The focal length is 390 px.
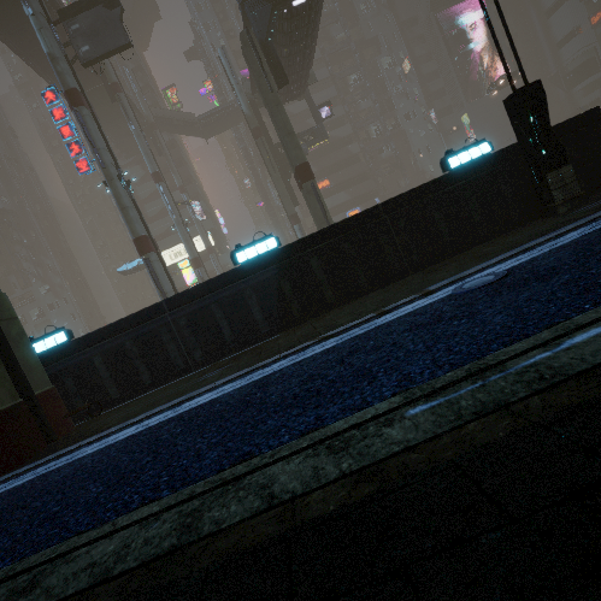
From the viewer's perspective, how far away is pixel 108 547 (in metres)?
2.39

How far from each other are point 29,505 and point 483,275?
6.74 meters

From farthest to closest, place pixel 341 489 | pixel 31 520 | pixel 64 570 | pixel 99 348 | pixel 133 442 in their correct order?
pixel 99 348 → pixel 133 442 → pixel 31 520 → pixel 64 570 → pixel 341 489

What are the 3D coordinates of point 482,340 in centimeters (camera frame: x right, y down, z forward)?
(153, 35, 332)

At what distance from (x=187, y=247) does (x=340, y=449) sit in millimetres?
37606

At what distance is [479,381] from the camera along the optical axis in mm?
2583

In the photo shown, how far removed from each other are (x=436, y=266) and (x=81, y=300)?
73713 millimetres

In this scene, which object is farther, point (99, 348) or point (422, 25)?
point (422, 25)

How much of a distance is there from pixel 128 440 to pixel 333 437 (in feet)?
12.6

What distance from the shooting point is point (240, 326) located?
31.7 ft

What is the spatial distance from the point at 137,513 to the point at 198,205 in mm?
62982

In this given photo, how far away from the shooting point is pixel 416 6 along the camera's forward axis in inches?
2558

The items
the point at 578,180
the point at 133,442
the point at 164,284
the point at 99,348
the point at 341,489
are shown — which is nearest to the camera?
the point at 341,489

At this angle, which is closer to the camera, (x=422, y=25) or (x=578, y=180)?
(x=578, y=180)

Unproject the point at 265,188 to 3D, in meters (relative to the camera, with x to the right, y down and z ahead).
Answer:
(-6.35, -19.58, 69.00)

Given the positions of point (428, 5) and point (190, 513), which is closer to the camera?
point (190, 513)

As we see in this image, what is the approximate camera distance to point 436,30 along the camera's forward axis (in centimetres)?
6273

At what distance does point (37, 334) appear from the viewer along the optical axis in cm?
6287

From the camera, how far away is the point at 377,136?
211 ft

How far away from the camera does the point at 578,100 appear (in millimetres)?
77874

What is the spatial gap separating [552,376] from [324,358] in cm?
302

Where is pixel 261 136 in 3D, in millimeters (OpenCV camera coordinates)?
(-3838, -15744, 38062)

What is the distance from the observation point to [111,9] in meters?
23.2
